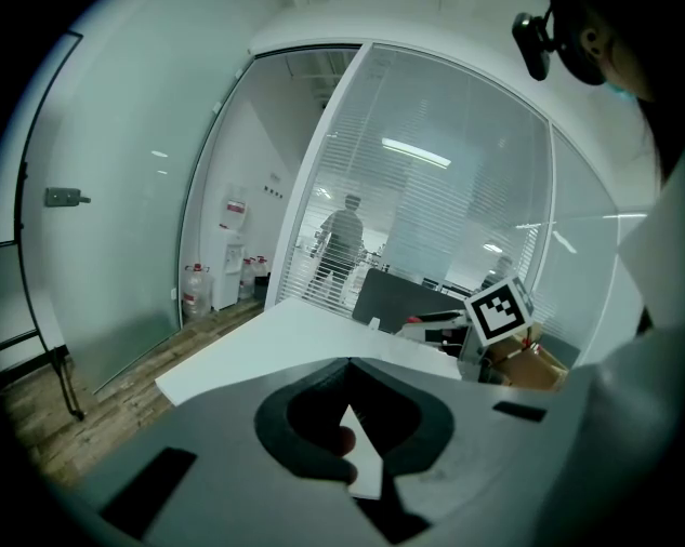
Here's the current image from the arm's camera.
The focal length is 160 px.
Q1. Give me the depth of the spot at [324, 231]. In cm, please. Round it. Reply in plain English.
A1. The distance between the camera and the spot at [324, 231] comes out to 72 centimeters.

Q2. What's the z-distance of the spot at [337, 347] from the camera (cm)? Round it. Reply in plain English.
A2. Judging by eye, the spot at [337, 347] is 49 centimeters from the camera.

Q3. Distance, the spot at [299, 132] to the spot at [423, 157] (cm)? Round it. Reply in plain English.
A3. The real-world distance between the spot at [299, 132] and the spot at [423, 157] is approximately 247 centimeters.

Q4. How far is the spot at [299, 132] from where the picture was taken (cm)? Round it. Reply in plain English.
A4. From the viewpoint of this photo, the spot at [299, 132] is 206 centimeters away.

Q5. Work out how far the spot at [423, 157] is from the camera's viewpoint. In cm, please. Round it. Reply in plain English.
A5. From the lens, the spot at [423, 157] is about 60 centimeters away.

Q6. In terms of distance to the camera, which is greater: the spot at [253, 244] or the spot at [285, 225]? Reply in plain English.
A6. Comparing how far the spot at [253, 244] and the spot at [285, 225] are from the camera, the farther is the spot at [253, 244].

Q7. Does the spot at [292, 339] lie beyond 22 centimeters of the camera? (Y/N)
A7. Y

